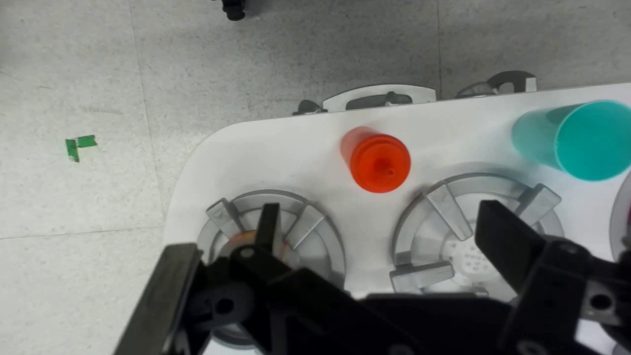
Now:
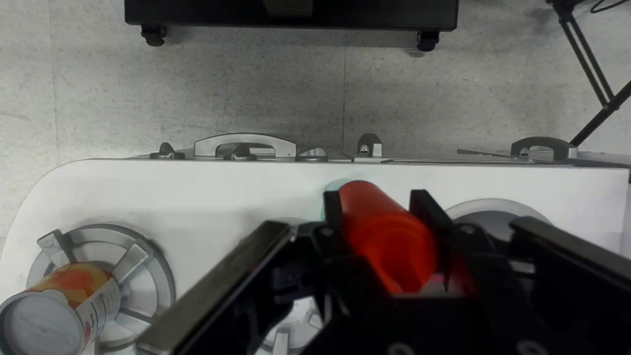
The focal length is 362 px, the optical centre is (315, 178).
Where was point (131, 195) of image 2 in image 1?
[291, 156]
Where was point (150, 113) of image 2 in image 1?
[236, 92]
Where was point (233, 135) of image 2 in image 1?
[363, 89]
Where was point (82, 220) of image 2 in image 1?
[241, 187]
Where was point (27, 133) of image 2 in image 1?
[122, 127]
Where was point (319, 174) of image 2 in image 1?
[504, 109]
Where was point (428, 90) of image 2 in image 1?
[537, 26]
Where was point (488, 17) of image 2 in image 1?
out of view
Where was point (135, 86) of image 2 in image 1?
[218, 66]
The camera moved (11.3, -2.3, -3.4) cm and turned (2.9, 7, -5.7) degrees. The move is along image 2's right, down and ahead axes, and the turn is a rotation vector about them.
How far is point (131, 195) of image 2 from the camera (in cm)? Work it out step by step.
Match in image 1: (291, 156)
Lens distortion: small
Without the rotation = (291, 156) rotated by (-2.9, -7, 5.7) degrees = (248, 170)
Parallax in x = 248 - 131 = 117 px
Pixels from centre = 248 - 315 = -67 px
Depth = (focal length × move right - pixels from centre × move ahead) / parallax = (362 × 11.3 - (-67) × (-3.4)) / 117 = (4090.6 - 227.8) / 117 = 3862.8 / 117 = 33.0 cm
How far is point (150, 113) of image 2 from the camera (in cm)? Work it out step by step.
Match in image 1: (236, 92)
Lens distortion: small
Without the rotation = (236, 92) rotated by (-2.9, -7, 5.7) degrees = (198, 99)
Parallax in x = 198 - 150 = 48 px
Pixels from centre = 198 - 315 = -117 px
Depth = (focal length × move right - pixels from centre × move ahead) / parallax = (362 × 11.3 - (-117) × (-3.4)) / 48 = (4090.6 - 397.8) / 48 = 3692.8 / 48 = 76.9 cm
